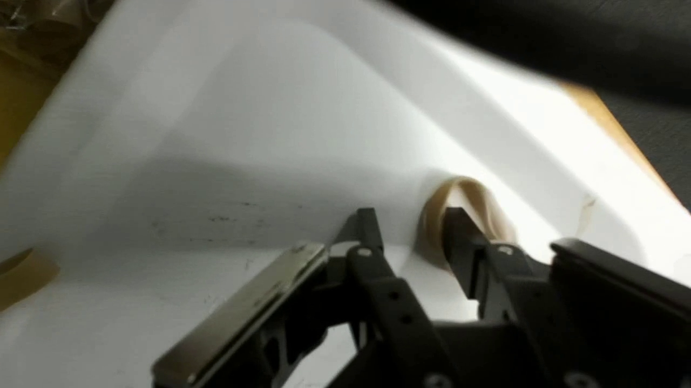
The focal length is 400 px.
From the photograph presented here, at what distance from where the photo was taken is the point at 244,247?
176 mm

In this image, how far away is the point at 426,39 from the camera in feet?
0.523

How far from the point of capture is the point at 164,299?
0.181 metres

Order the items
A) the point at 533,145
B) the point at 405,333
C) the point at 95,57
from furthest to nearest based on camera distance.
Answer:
the point at 533,145
the point at 95,57
the point at 405,333

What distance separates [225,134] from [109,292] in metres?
0.091

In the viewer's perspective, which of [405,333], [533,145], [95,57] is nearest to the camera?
[405,333]

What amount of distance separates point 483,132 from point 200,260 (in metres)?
0.136

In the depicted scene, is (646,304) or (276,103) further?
(276,103)

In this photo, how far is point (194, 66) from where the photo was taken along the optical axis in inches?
6.14

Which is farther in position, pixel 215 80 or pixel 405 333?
pixel 215 80

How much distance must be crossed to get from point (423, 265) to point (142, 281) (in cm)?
12.8

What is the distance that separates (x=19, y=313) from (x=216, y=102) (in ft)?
0.436

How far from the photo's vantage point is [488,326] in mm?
94

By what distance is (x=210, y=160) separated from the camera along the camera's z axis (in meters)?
0.167

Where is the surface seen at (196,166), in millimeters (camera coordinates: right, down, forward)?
(-63, -12, 167)

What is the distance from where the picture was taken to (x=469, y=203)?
173 mm

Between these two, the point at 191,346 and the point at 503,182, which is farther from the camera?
the point at 503,182

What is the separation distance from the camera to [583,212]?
0.590 ft

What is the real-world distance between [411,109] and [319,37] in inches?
1.86

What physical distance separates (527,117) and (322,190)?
0.093 m

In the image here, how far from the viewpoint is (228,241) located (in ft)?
0.576

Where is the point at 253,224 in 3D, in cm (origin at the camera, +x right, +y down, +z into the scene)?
(-4.0, 1.3, 17.4)

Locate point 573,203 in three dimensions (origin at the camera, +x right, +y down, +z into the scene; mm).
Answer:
(103, 4, 179)
